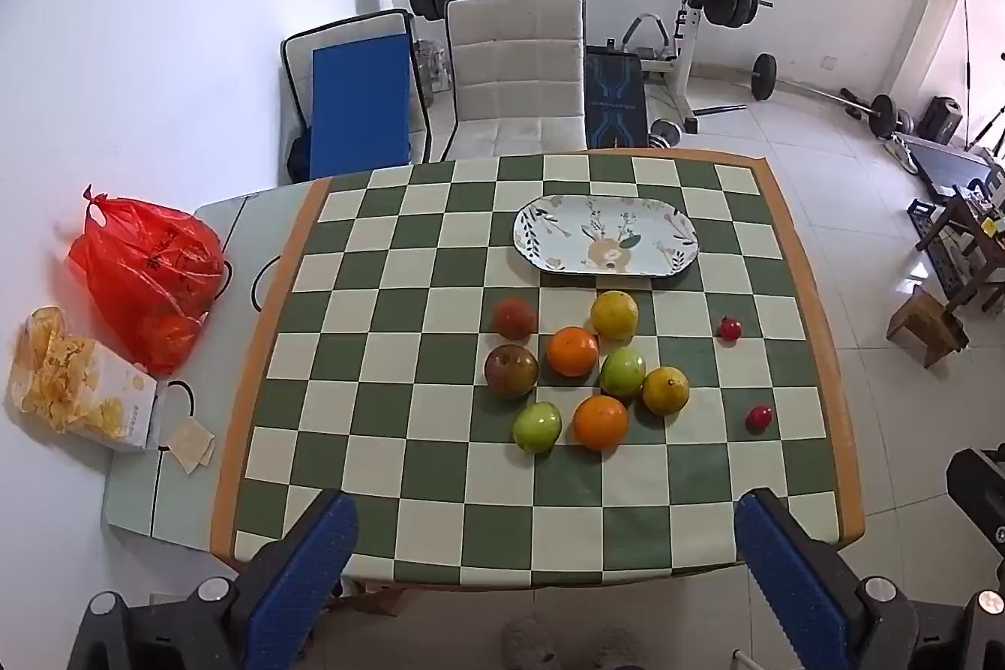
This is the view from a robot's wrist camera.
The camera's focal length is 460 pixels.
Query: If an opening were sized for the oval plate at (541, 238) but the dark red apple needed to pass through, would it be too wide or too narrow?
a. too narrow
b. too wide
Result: b
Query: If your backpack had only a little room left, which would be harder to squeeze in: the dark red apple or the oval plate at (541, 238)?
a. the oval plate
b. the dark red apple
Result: a
